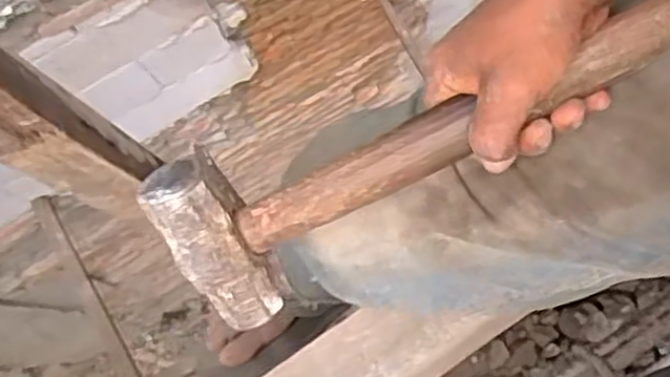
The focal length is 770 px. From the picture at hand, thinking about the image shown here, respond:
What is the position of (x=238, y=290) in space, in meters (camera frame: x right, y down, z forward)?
(-0.051, 0.055, 0.429)

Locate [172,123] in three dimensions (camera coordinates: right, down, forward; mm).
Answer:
(-435, -180, 2138)

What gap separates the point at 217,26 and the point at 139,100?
289mm

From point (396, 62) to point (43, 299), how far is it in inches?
56.13

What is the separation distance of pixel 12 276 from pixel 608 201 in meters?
2.341

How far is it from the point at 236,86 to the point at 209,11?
1.511 feet

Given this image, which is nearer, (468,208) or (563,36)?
(563,36)

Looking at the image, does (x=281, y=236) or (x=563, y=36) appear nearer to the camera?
(x=563, y=36)

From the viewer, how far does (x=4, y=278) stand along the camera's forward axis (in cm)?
243.7

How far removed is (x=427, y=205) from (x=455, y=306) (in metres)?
0.077

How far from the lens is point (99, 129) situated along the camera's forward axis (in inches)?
24.87

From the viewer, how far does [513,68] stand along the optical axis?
0.367 meters

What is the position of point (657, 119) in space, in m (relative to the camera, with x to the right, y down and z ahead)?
(0.177, -0.038, 0.402)

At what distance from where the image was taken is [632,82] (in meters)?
0.403

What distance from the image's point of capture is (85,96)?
5.878ft

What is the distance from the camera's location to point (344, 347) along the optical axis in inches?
19.93

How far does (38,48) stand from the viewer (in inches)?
61.56

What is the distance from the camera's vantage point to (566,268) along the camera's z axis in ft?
1.464

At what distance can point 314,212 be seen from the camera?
0.417 metres

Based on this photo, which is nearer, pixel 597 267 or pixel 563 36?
pixel 563 36

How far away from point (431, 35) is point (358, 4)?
0.426m
